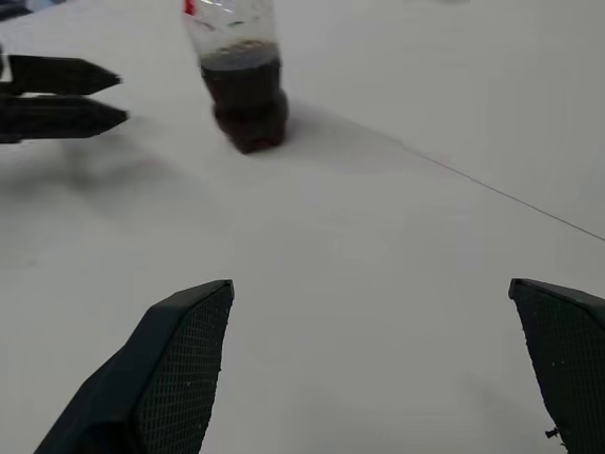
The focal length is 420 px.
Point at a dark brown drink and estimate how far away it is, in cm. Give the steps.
Pixel: (243, 73)
Endpoints: (235, 45), (263, 147)
Apparent size = √((263 - 235)² + (147 - 45)²) = 106 px
Physical size ≈ 7.8 cm
Depth = focal length × physical size / apparent size = 420 × 7.8 / 106 = 30.9 cm
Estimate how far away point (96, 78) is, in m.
0.34
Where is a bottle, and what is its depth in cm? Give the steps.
Pixel: (232, 32)
Endpoints: (203, 78), (281, 66)
Apparent size = √((281 - 203)² + (78 - 66)²) = 79 px
Physical size ≈ 5.8 cm
Depth = focal length × physical size / apparent size = 420 × 5.8 / 79 = 30.8 cm
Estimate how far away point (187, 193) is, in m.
0.31
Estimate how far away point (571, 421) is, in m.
0.08
